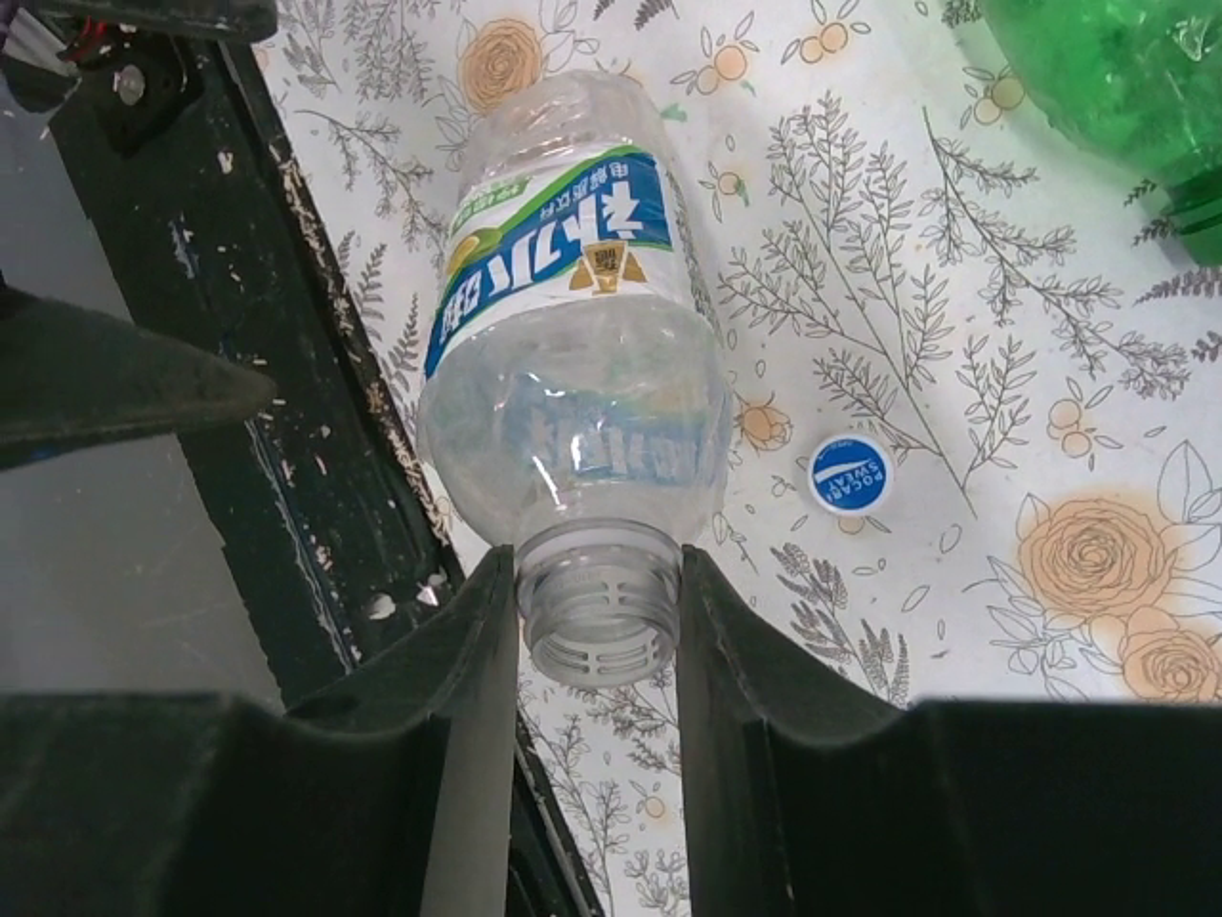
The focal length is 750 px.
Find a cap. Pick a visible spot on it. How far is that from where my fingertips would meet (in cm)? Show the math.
Where the fingertips would meet: pixel (604, 563), depth ≈ 14.9 cm
Cap: pixel (850, 476), depth ≈ 25.6 cm
Ahead = object depth - fingertip depth = 25.6 - 14.9 = 10.7 cm
Right of the fingertips ≈ 8.3 cm
Down from the fingertips ≈ -1.6 cm
Straight-line distance = √(ahead² + right² + down²) = √(10.7² + 8.3² + (-1.6)²) = 13.6 cm
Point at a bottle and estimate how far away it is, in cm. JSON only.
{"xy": [575, 425], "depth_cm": 13.6}
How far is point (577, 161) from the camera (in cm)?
18.3
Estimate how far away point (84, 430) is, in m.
0.171
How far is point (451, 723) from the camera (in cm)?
6.8
